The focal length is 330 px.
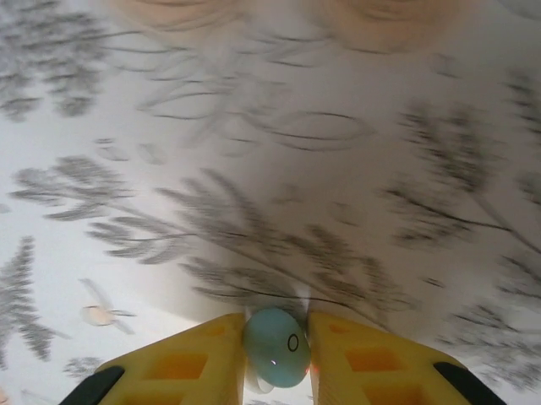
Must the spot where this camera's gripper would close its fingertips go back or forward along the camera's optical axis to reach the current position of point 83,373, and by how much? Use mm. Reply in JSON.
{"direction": "forward", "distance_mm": 20}

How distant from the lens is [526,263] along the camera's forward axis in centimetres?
7.8

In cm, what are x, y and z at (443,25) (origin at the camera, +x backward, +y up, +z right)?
(-6.1, 3.3, 3.2)

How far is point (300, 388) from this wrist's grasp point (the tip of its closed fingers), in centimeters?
2.6

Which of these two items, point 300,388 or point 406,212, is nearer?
point 406,212

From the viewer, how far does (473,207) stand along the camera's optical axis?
7.4 centimetres

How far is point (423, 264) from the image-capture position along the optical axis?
81mm

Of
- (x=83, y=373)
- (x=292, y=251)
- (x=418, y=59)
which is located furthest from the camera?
(x=83, y=373)

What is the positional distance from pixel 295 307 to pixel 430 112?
0.06 m

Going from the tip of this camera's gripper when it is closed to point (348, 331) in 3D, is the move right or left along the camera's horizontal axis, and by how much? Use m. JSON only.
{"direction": "right", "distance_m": 0.017}

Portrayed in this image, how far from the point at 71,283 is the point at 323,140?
84 millimetres

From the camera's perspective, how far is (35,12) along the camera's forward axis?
6.9 centimetres

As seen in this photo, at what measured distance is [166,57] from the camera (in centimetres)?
6.9

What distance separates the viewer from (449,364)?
6.2cm

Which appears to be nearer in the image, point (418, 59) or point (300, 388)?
point (418, 59)

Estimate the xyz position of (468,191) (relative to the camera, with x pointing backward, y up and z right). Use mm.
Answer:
(-73, 2, 44)

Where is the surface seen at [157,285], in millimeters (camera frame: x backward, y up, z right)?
(-94, -24, -33)

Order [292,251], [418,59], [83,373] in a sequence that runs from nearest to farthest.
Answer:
[418,59] < [292,251] < [83,373]

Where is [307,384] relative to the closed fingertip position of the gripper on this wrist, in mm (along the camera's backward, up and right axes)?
(-9, -21, 10)

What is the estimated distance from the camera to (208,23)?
0.07m

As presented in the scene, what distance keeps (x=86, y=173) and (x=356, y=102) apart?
67 millimetres

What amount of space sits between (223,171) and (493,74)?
0.06m

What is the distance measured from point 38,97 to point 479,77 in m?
0.10

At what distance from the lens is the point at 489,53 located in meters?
0.06

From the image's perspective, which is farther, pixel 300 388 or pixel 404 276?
pixel 300 388

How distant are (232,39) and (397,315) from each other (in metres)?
0.08

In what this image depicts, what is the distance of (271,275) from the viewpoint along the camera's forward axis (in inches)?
3.46
